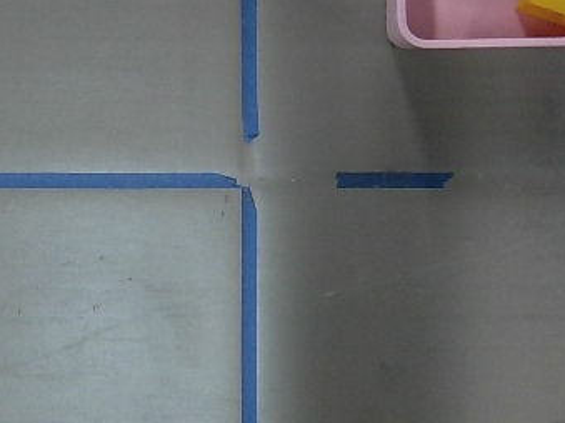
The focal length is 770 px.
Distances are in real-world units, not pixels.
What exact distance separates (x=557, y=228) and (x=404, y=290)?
105 mm

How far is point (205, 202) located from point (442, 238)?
0.15 metres

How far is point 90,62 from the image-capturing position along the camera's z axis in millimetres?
488

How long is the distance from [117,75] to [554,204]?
29.2 centimetres

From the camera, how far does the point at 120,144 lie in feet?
1.62

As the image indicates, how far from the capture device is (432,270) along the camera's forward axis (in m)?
0.51

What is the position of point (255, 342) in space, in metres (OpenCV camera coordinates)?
(-0.018, 0.085, 0.511)

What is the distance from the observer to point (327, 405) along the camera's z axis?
516mm

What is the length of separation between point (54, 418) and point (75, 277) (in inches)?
3.78

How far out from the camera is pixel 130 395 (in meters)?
0.52

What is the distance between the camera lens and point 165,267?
0.51 m

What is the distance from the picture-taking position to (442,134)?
495 millimetres

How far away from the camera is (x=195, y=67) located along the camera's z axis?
1.604ft

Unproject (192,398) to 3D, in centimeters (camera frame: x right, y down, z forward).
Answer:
(-5.9, 12.3, 51.6)

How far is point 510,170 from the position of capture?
1.635 ft

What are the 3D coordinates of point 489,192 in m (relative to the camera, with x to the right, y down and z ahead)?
(0.132, -0.013, 0.500)

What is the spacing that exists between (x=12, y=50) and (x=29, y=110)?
0.04 metres

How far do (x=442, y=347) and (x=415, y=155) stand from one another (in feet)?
0.41
